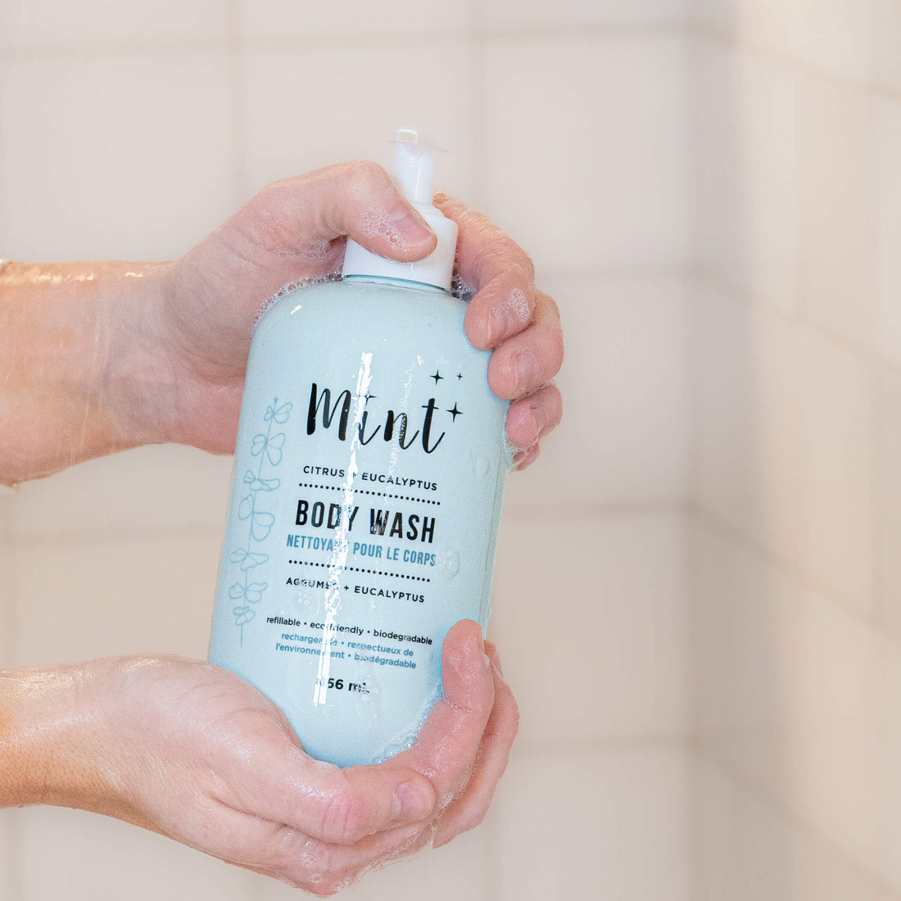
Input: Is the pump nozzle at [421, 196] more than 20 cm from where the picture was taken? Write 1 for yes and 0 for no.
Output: 1
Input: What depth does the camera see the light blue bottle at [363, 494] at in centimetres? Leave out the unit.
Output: 50.8
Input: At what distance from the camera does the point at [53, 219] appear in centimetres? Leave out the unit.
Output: 75.4
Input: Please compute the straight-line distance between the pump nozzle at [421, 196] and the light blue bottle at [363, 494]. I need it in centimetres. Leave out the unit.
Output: 10.2
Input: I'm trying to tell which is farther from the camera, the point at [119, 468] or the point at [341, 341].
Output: point at [119, 468]
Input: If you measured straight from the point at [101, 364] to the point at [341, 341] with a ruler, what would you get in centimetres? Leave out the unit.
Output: 19.2
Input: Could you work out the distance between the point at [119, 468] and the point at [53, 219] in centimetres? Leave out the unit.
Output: 11.8
